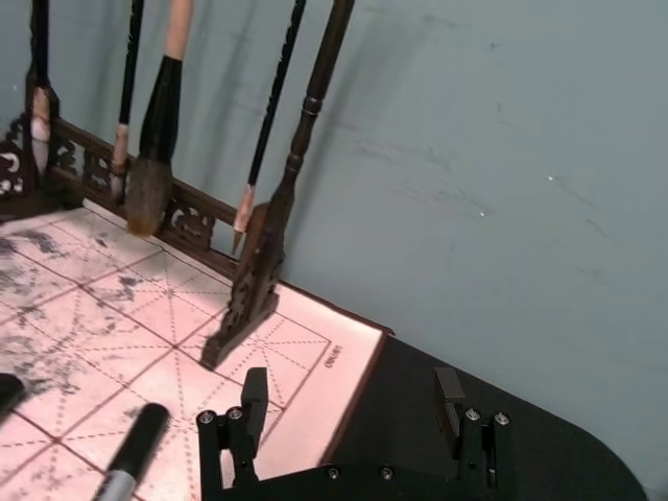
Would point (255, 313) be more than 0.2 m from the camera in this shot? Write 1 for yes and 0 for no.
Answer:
1
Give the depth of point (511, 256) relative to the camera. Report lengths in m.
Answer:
0.371
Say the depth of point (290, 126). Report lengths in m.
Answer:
0.398
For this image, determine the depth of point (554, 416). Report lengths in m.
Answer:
0.386
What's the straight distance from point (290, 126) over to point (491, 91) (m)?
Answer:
0.182
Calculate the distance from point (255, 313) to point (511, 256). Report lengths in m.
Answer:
0.233
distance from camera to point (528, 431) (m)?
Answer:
0.358
